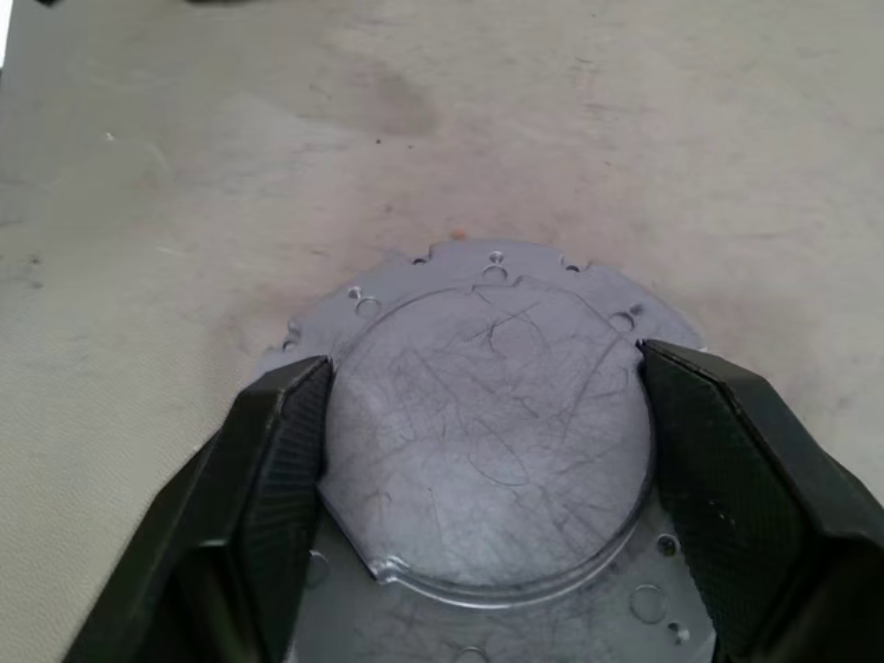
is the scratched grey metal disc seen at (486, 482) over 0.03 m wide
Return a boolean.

True

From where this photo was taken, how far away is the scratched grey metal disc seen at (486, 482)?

0.085 m.

